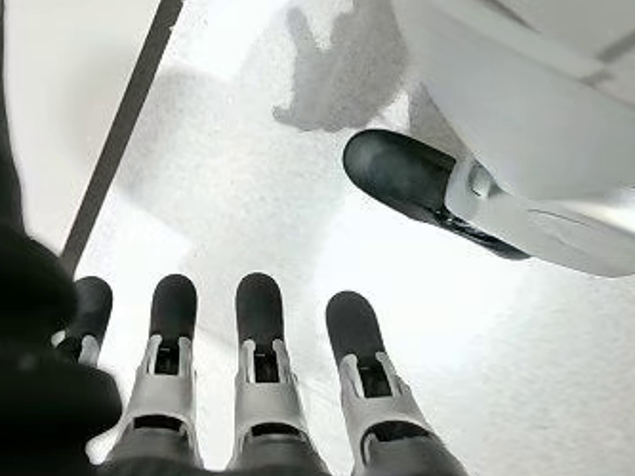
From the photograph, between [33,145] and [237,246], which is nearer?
[33,145]

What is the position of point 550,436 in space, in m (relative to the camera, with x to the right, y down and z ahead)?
(0.207, 0.181, 0.651)

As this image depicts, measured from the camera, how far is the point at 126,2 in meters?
0.484

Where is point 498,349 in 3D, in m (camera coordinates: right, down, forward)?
(0.165, 0.102, 0.643)

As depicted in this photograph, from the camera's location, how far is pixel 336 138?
0.624 m

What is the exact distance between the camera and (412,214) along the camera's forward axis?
2.017 ft

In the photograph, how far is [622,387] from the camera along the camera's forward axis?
0.642m

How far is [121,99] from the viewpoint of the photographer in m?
0.562

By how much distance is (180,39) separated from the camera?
0.617 m

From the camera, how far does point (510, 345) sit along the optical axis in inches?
25.30

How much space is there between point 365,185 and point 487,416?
0.813 ft

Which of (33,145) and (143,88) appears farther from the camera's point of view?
(143,88)

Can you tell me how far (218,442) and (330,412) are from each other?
0.413 feet

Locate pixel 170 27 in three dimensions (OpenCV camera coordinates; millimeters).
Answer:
(-155, -226, 611)

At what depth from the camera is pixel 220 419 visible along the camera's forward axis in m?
0.666

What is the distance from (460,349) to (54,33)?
477 mm

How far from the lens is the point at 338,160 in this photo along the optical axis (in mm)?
627

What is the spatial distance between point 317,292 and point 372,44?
10.18 inches

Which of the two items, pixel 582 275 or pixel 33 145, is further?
pixel 582 275

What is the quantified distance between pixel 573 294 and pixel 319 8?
0.362 meters

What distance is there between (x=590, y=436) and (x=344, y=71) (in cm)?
40.9
